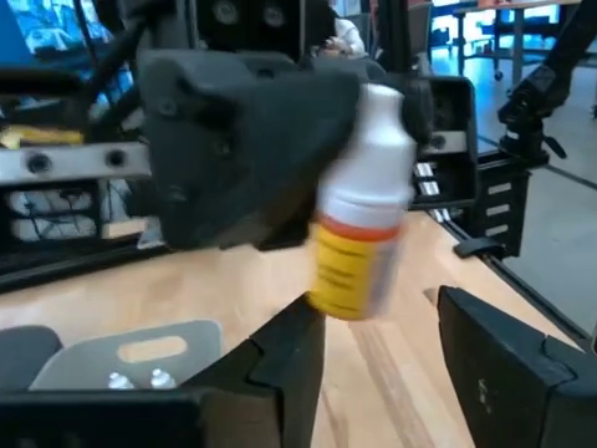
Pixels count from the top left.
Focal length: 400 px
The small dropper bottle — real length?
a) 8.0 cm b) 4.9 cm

b)

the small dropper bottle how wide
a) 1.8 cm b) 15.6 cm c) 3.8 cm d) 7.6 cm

a)

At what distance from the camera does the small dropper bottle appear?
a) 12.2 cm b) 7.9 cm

b)

